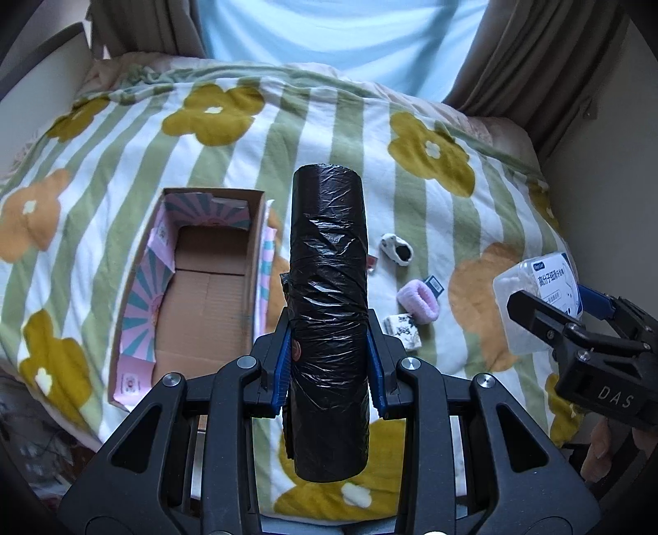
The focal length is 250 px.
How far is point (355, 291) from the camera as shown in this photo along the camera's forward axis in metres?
0.105

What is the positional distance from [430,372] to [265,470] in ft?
1.009

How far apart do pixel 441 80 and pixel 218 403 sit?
0.915m

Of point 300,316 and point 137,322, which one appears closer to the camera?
point 300,316

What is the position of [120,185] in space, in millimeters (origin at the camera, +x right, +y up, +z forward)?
(-400, 138, 353)

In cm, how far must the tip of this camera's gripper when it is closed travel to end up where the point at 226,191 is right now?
26.6

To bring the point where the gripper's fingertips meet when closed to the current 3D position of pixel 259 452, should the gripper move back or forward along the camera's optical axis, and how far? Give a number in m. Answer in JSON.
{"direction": "forward", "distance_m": 0.117}

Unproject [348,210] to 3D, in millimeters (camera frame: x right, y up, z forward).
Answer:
(9, 21, 114)

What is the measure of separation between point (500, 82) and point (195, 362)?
985 mm

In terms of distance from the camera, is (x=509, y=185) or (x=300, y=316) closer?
(x=300, y=316)

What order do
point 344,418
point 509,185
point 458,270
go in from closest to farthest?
point 344,418 → point 458,270 → point 509,185

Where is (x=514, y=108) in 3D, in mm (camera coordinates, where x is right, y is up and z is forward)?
(635, 508, 582)

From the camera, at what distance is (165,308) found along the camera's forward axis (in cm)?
31.0

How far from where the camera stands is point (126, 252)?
1.061ft

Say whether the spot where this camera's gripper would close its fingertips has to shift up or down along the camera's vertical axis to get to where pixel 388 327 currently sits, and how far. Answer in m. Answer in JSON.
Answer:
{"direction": "down", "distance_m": 0.068}

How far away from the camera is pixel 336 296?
102 mm

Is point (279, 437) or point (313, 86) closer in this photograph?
point (279, 437)

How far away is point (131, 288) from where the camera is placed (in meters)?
0.244

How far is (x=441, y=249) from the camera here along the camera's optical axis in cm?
43.4

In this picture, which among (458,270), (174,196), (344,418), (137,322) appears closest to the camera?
(344,418)

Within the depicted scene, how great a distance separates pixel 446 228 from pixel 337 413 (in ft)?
1.408

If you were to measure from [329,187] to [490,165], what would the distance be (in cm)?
66.7

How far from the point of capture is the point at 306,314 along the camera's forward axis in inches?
3.95

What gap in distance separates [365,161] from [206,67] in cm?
60.8

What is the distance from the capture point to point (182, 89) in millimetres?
497

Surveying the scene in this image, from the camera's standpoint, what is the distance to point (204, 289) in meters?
0.336

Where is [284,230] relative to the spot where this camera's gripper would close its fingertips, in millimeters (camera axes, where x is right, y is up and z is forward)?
(-71, 78, 275)
